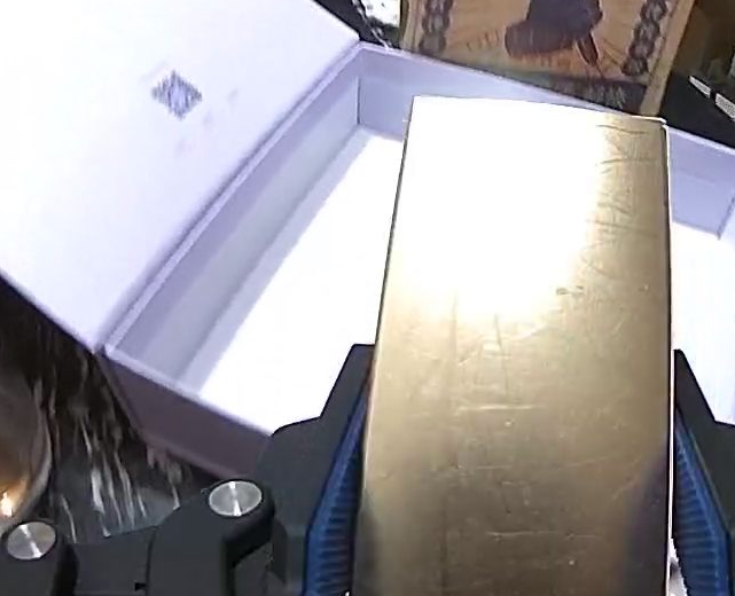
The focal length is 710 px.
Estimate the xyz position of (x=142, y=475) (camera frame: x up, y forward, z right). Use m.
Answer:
(-0.073, 0.269, -0.092)

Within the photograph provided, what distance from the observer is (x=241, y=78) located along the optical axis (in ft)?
1.022

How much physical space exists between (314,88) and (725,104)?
4.560 feet

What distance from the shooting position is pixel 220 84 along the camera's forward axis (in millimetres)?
304

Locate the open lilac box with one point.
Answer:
(170,368)

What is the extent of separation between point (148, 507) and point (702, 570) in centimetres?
23.0

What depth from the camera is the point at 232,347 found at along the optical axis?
0.997ft

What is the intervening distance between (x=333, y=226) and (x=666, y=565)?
0.277 meters

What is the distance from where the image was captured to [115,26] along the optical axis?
0.290 meters

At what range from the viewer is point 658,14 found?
1.071 ft

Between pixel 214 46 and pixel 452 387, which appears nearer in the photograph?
pixel 452 387

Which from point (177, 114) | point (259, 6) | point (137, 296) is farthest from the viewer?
point (259, 6)

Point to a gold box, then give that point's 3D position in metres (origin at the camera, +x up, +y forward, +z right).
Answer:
[520,415], at (-0.017, 0.096, 0.021)

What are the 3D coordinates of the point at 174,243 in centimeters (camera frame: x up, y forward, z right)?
(1.9, 26.6, -7.5)

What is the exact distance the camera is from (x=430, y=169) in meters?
0.109

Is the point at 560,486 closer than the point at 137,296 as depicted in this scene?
Yes

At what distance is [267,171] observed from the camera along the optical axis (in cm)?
31.0

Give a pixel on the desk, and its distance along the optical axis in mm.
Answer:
[111,471], 269 mm

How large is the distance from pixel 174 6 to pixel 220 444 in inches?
8.00

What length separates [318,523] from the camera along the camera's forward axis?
0.084 m
